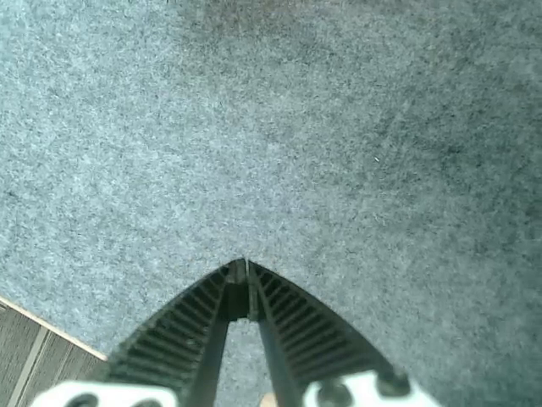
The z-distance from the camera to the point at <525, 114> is 9.0in.
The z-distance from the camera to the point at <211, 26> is 9.8in.
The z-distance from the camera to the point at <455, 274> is 9.7in.
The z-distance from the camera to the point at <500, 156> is 9.2in.
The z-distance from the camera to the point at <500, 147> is 9.2in.
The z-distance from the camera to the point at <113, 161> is 10.6in.
